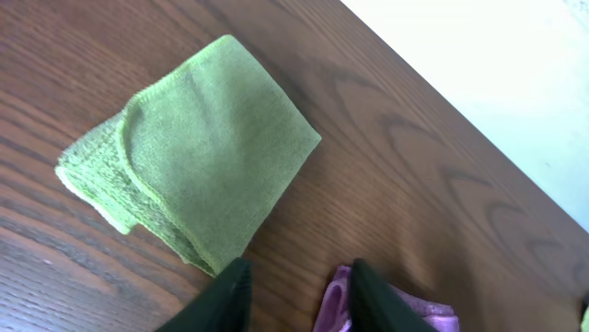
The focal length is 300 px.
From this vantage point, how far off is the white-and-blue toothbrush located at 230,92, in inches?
White-and-blue toothbrush not visible.
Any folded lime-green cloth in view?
Yep.
